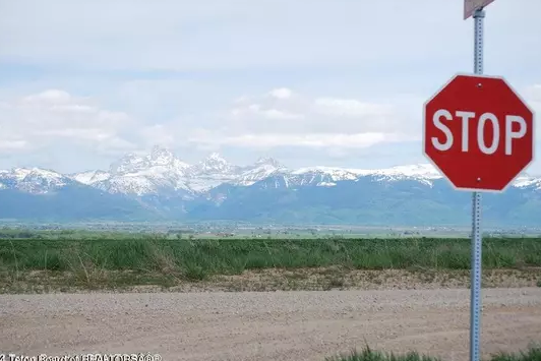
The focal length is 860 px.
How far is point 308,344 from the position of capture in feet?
41.6

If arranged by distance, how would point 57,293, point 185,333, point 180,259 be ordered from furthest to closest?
point 180,259 > point 57,293 > point 185,333

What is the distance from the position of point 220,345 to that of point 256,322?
6.91 ft

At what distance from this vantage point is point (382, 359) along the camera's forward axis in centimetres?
827

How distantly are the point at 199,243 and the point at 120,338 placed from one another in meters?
31.4

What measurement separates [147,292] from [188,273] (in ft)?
12.3

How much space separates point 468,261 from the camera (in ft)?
95.1

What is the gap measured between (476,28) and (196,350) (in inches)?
289

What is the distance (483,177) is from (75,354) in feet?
25.1

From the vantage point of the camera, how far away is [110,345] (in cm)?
1279

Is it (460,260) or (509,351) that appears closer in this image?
(509,351)

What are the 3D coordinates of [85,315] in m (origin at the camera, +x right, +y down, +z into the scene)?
(-3.31, 2.43, 15.52)

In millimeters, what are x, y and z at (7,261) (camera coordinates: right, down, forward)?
(-10115, 3130, 33306)

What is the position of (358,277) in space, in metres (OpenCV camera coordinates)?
(2.71, 2.97, 26.57)

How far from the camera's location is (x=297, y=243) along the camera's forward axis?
58.9 metres

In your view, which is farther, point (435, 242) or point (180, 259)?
point (435, 242)

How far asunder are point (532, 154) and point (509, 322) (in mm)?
8599

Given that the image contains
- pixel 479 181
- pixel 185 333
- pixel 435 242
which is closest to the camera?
pixel 479 181

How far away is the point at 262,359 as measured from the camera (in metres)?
11.7

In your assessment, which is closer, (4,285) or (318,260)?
(4,285)

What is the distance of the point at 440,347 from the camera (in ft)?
40.0

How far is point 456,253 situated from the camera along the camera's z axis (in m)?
30.3

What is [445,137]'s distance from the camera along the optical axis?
248 inches
